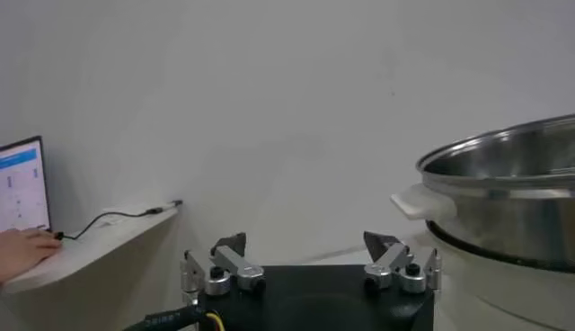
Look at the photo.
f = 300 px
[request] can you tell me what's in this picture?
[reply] a robot gripper with its jaws spread open faces a plain pale wall, with a metal pot on the right and a hand at a laptop on a white shelf on the left.
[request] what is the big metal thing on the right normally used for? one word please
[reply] cooking
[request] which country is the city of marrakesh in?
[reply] marrakesh is in morocco.
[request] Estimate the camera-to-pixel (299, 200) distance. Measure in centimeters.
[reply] 69.4
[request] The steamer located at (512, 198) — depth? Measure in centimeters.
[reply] 22.4
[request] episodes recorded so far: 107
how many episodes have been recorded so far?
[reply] 107 episodes
